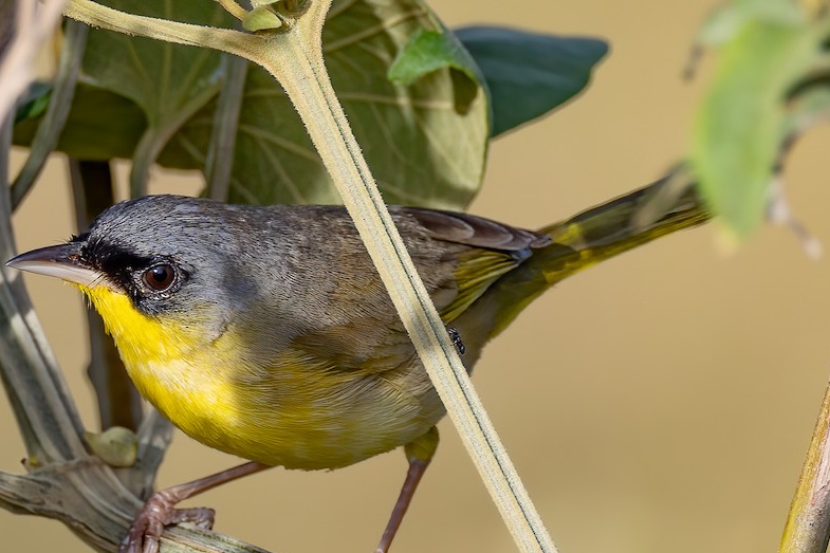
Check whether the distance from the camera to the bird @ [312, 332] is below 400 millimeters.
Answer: yes
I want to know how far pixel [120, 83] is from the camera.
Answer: 28.3 centimeters
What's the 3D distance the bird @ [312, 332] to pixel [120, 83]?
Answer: 5.7 centimeters
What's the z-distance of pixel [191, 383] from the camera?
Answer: 30.9 centimeters
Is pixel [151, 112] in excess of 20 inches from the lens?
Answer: no
